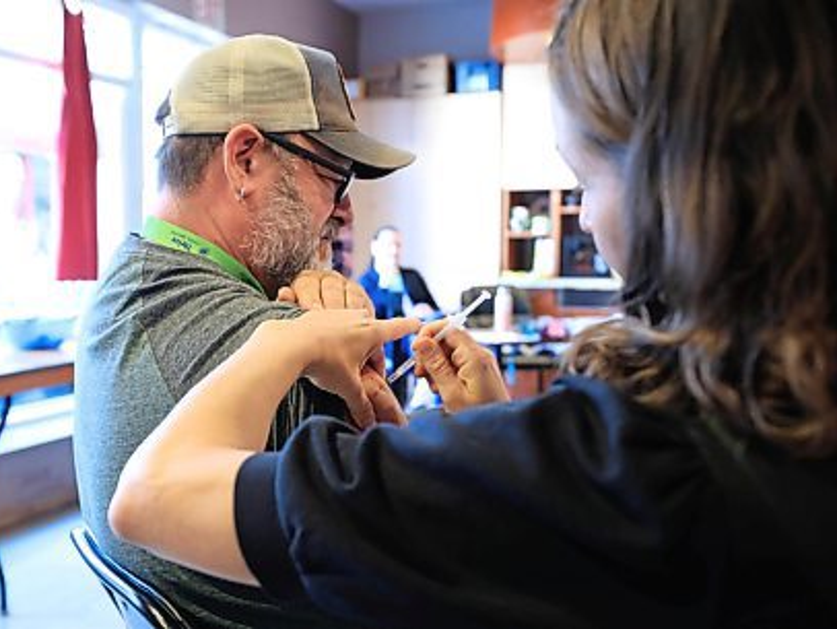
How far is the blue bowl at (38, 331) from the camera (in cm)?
319.9
